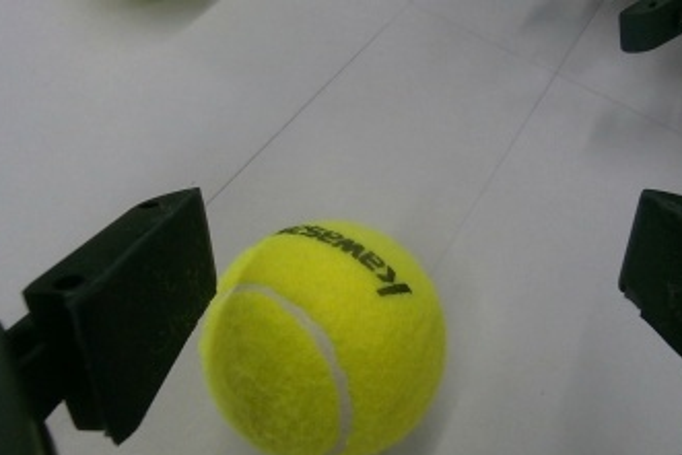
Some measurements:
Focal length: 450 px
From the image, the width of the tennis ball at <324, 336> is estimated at 6.1 cm.
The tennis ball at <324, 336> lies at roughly 9.8 cm from the camera.
